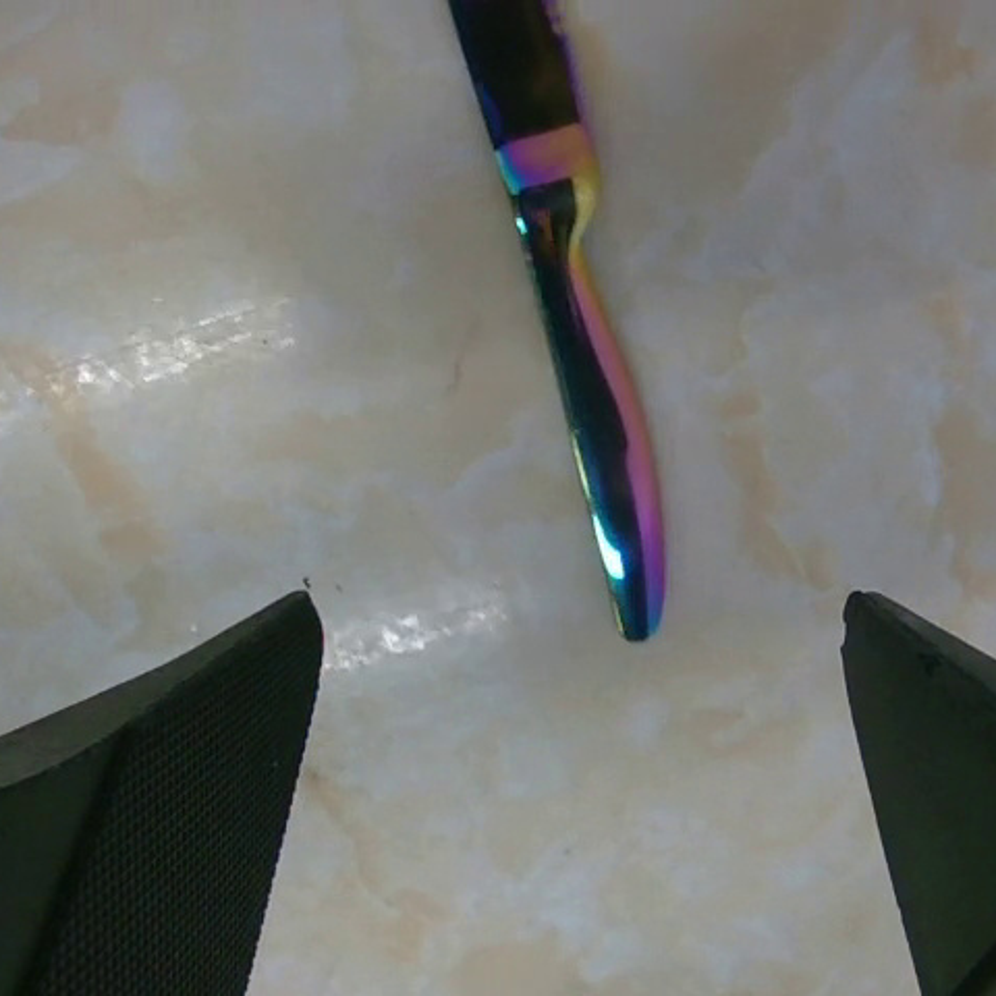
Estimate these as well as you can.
Left/right offset of the knife with respect to the end effector, in inches?
Left by 0.4in.
From the fingertips, how far forward (along the gripper axis) is the knife, in inches?
3.3in.
